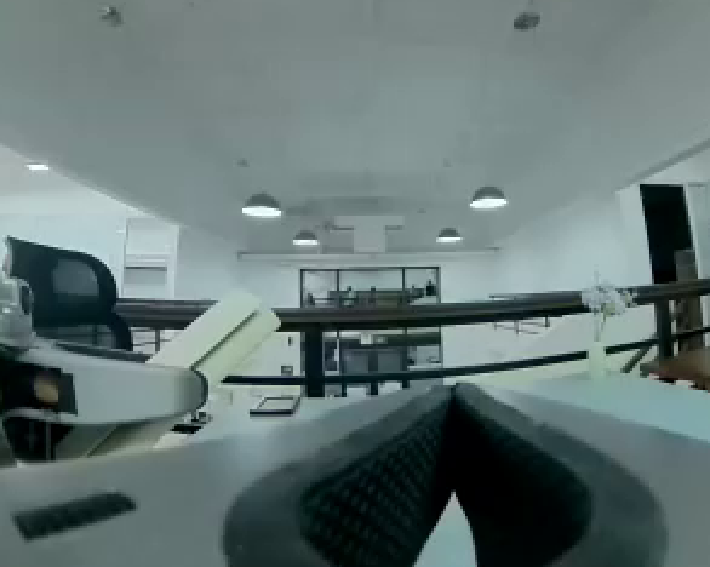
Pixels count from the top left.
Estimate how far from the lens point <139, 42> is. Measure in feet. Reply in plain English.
Seen from the camera, point <139, 42> lies at a depth of 9.3 feet.
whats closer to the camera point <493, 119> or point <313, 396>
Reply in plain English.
Measured from the camera, the closer of point <493, 119> and point <313, 396> is point <313, 396>.
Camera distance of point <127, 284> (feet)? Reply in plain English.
Point <127, 284> lies at roughly 18.5 feet from the camera.
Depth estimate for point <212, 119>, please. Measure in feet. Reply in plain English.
The z-distance from the camera to point <212, 119> is 13.0 feet.
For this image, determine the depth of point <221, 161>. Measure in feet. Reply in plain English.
Point <221, 161> sits 15.7 feet from the camera.
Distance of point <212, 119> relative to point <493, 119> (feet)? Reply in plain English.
Point <212, 119> lies at a distance from point <493, 119> of about 10.8 feet.
